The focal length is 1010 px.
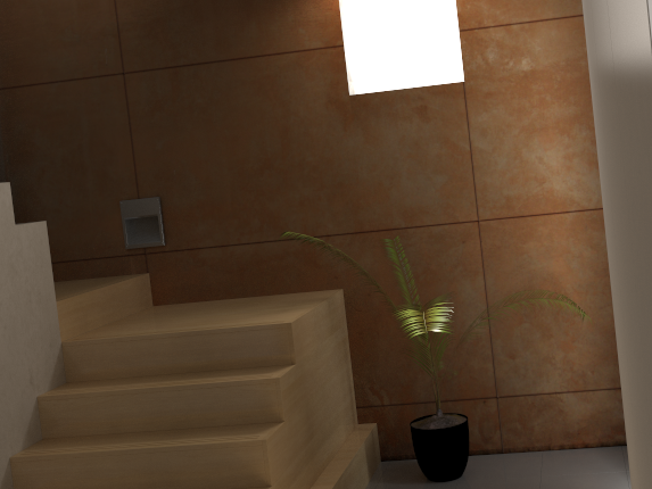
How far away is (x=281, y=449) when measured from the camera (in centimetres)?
406

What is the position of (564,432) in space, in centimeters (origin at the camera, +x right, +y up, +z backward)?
(122, -96, -511)

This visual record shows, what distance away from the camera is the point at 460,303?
518 cm

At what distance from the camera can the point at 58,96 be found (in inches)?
220

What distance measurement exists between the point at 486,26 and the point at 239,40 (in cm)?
130

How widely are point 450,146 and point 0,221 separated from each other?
2.17 m

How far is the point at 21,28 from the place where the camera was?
18.3ft

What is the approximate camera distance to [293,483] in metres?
4.16

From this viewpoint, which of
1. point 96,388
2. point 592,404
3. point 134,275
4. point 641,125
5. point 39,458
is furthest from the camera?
point 134,275

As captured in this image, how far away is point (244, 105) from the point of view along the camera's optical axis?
5.34 m

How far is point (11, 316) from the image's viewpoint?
424cm

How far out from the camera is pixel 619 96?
1751 millimetres

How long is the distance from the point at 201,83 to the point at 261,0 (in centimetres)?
54

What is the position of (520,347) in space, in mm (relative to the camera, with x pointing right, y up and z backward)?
(996, -528, -5124)

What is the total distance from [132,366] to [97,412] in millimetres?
287

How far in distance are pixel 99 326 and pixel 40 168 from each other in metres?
1.15

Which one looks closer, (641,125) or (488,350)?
(641,125)

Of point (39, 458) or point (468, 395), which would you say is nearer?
point (39, 458)

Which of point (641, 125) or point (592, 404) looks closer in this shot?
point (641, 125)

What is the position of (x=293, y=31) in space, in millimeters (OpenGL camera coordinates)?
(-170, 1108, -5240)

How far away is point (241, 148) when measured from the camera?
5368mm

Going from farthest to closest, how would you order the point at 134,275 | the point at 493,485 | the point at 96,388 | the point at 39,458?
the point at 134,275 → the point at 493,485 → the point at 96,388 → the point at 39,458

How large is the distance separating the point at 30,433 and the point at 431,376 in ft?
6.54
